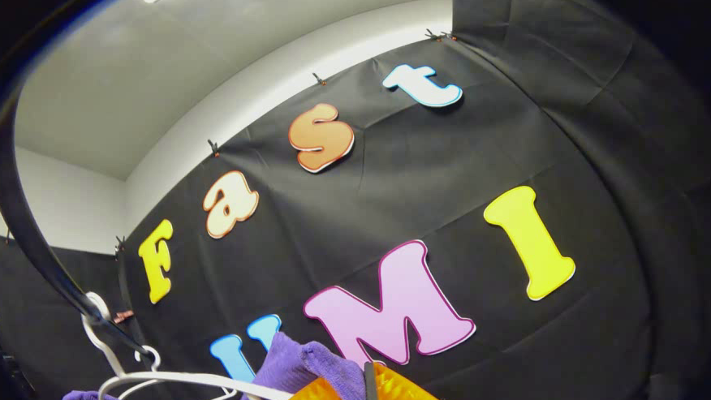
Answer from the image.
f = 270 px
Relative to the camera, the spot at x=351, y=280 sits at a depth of 22.1 inches.
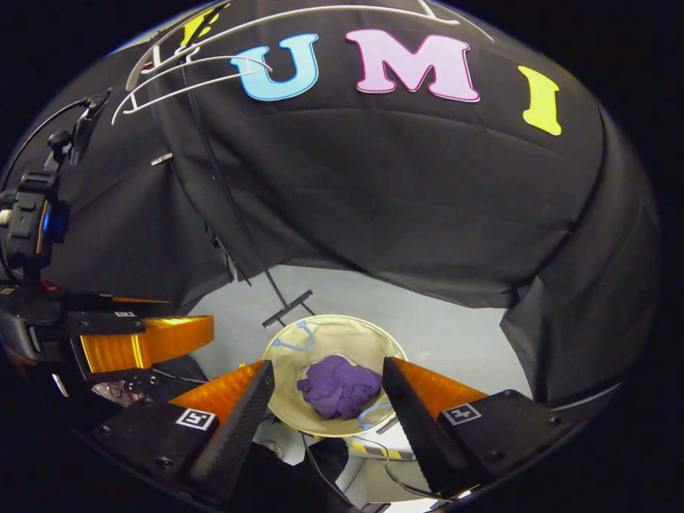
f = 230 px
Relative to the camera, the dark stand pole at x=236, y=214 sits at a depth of 26.6 inches.
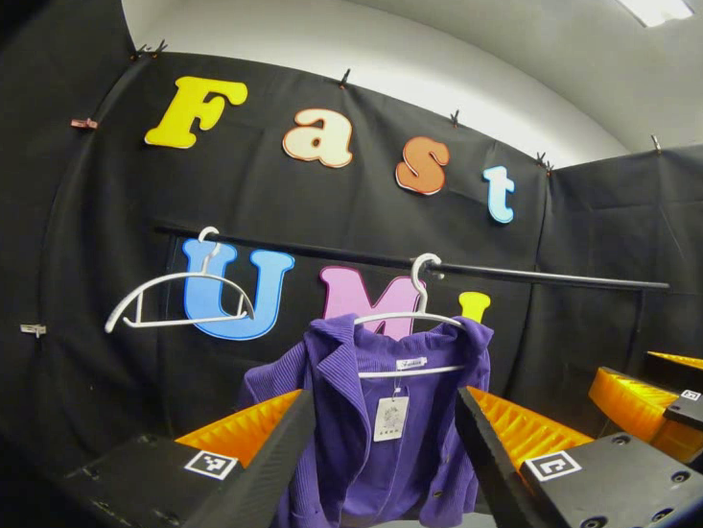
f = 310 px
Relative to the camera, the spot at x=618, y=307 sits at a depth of 29.6 inches.
